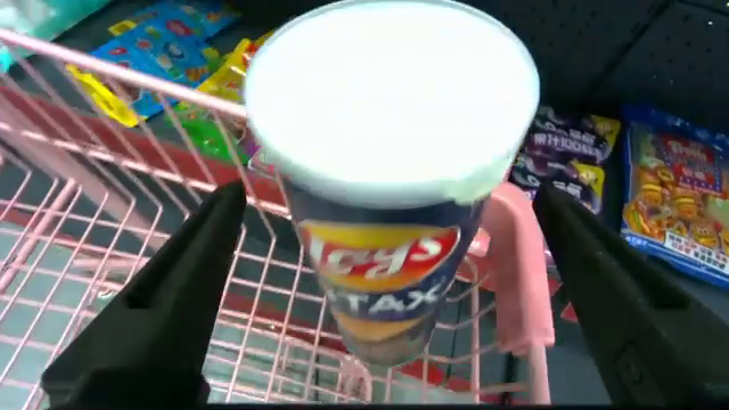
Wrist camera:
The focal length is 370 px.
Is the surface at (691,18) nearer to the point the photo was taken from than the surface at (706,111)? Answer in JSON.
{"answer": true}
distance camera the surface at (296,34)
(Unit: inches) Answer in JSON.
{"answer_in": 4}
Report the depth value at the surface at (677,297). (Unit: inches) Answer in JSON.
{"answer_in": 3}
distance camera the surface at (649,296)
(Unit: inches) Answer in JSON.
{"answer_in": 3}
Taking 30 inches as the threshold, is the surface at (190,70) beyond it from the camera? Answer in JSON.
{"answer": false}
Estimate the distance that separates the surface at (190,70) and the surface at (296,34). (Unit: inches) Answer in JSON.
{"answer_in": 17}
